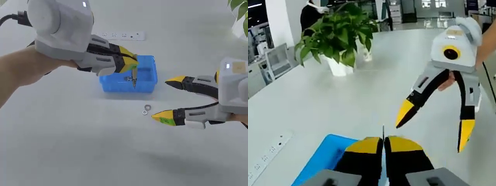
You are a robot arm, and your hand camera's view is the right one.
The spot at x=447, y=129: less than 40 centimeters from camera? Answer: Yes.
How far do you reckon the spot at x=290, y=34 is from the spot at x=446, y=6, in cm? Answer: Roughly 577.5 centimeters.
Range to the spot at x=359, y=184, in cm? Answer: I'd say 5.7 centimeters.
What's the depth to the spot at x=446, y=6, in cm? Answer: It's roughly 444.9 centimeters from the lens.
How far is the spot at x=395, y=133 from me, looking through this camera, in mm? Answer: Approximately 332 millimeters.
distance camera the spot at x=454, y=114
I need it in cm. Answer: It's 33.4 centimeters away.
